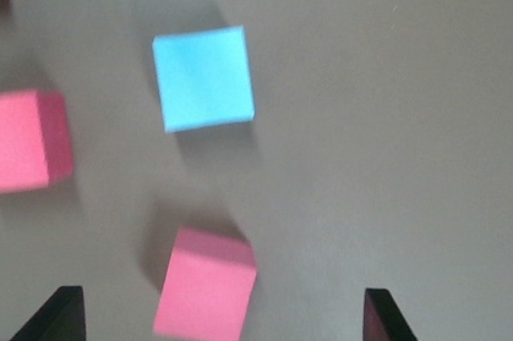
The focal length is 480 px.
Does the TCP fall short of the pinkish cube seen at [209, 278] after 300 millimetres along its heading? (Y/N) N
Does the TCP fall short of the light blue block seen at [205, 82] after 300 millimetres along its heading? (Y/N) N
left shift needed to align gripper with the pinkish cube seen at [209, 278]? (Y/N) Y
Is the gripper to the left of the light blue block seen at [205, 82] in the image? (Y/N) N
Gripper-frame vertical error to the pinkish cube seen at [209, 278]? down 47 millimetres
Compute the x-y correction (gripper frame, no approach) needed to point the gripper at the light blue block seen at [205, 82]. left 22 millimetres, up 84 millimetres
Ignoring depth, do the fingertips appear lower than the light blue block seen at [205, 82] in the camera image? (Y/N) Y
